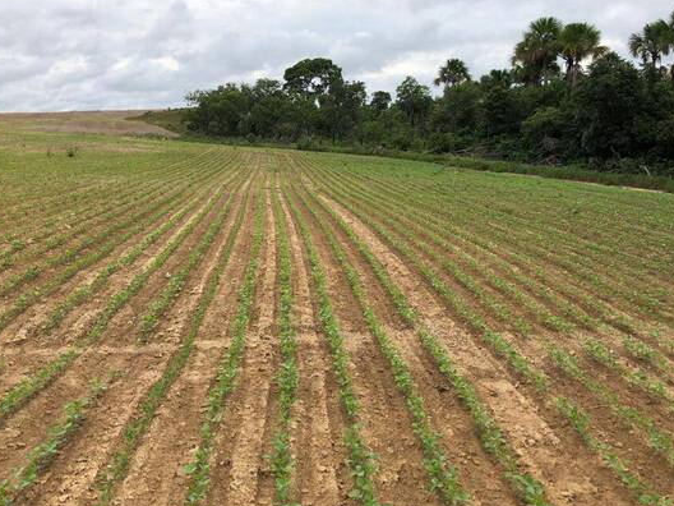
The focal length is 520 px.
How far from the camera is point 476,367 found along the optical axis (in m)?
7.79

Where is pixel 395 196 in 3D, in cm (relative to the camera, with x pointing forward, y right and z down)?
(2624, 291, -286)

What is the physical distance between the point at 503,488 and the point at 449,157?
5078cm

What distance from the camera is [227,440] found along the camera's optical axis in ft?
18.9

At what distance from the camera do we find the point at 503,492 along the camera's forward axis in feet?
17.0

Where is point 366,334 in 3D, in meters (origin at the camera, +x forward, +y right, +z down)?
(8.83, 0.50, 1.35)

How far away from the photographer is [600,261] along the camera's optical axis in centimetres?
1406

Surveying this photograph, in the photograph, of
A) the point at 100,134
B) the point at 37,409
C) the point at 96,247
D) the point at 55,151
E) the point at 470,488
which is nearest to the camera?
the point at 470,488

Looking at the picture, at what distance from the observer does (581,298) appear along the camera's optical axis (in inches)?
430

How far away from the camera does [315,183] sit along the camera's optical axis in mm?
31262

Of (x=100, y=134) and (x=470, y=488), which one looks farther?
(x=100, y=134)

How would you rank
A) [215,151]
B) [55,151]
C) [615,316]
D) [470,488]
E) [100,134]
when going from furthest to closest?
1. [100,134]
2. [215,151]
3. [55,151]
4. [615,316]
5. [470,488]

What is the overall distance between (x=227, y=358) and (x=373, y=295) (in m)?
3.86

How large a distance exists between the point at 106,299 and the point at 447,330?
629 cm

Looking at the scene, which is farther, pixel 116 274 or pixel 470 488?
pixel 116 274

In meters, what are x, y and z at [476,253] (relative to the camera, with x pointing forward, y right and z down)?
(14.49, 3.85, 0.01)

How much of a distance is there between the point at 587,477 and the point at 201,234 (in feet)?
40.6

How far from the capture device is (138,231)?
15.4 meters

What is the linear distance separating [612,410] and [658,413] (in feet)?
1.86

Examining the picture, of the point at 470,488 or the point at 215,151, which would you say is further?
the point at 215,151

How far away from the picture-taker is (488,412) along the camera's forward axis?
6.58 metres

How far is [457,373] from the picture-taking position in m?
7.56

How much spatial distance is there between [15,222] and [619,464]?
16024 mm
